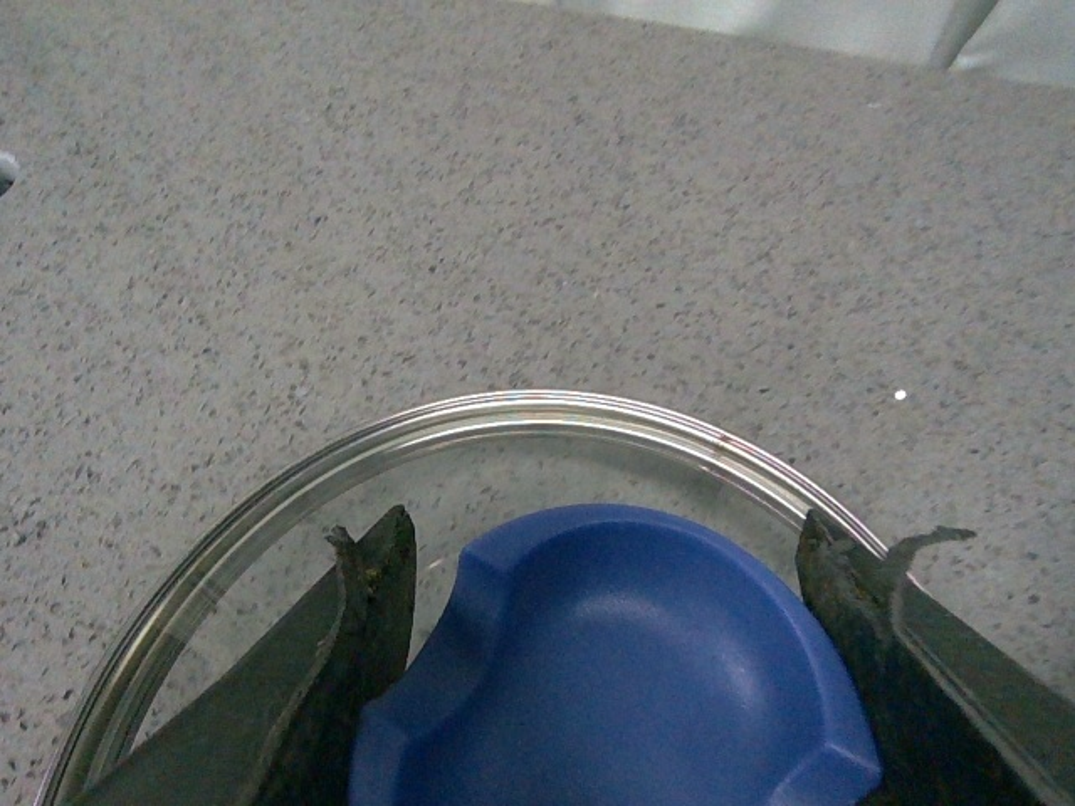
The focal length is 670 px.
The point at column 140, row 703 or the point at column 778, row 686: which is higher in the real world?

point at column 778, row 686

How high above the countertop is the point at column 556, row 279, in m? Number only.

0.000

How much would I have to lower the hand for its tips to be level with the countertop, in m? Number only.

0.069

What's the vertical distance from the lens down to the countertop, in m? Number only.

0.164

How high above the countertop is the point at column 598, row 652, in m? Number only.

0.082

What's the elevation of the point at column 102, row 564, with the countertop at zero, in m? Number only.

0.000

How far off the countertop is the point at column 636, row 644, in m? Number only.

0.082

